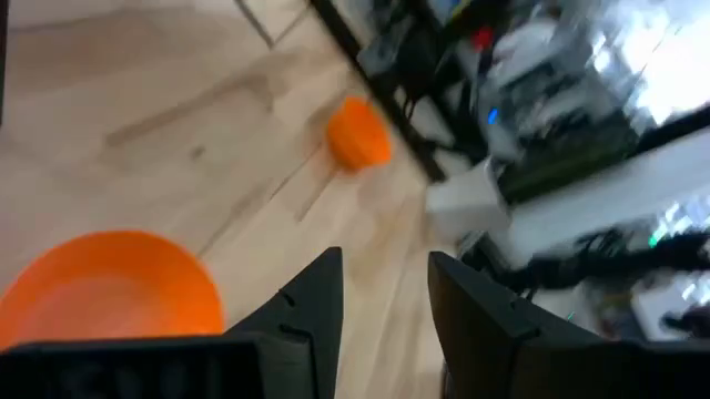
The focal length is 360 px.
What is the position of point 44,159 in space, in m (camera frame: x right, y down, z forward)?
(-0.197, -0.028, 0.224)

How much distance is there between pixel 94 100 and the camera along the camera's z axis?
0.852 feet

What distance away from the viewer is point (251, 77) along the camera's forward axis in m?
0.399

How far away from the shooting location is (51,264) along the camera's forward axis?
189mm

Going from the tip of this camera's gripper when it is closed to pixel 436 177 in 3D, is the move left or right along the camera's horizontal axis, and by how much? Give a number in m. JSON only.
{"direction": "right", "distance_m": 0.141}

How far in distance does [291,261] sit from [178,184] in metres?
0.123

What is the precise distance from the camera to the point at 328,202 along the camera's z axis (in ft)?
1.390

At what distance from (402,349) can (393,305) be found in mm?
52

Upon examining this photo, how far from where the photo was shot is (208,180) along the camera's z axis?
309 mm

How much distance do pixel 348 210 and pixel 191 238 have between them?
20.7 cm

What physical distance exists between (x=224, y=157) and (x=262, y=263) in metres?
0.104

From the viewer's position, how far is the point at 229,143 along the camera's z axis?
342mm

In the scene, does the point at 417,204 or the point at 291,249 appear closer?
the point at 291,249

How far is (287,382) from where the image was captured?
0.047 meters

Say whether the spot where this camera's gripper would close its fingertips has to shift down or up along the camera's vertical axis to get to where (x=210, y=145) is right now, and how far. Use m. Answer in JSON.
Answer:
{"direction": "up", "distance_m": 0.071}

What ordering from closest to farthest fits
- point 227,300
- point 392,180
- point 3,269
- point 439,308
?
point 439,308 < point 3,269 < point 227,300 < point 392,180

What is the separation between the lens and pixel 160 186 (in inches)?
10.80

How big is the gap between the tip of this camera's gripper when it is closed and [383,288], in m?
0.345

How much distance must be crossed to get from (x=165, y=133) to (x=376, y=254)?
0.901 ft

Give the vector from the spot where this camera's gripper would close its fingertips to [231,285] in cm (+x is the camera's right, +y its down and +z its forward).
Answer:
(-11.3, 4.8, 18.0)

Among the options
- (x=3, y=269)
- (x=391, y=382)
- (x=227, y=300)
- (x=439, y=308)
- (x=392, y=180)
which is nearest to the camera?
(x=439, y=308)

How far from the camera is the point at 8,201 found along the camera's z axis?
0.665ft

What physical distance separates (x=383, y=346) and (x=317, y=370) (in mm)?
362

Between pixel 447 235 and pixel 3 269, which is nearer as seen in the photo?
pixel 3 269

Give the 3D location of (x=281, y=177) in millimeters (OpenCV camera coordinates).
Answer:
(-81, -26, 379)

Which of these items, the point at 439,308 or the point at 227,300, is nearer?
the point at 439,308

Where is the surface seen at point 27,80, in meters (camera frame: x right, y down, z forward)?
(-0.216, -0.080, 0.232)
